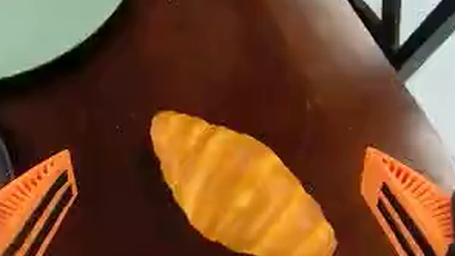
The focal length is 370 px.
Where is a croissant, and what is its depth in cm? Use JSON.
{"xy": [239, 195], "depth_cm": 21.6}
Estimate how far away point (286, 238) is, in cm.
21.2
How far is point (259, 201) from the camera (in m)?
0.215
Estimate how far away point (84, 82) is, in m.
0.308
